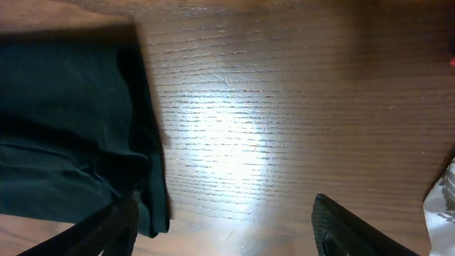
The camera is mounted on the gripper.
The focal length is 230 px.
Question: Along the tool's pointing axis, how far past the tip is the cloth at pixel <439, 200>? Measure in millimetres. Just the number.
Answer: 46

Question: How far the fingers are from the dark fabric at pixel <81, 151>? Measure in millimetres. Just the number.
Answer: 130

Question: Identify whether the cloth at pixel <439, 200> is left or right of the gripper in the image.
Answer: right

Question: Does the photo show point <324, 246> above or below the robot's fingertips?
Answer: below

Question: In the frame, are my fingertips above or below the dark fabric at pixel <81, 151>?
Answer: below

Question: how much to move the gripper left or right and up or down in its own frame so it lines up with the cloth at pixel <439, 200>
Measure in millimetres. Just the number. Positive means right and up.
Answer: (140, -35)

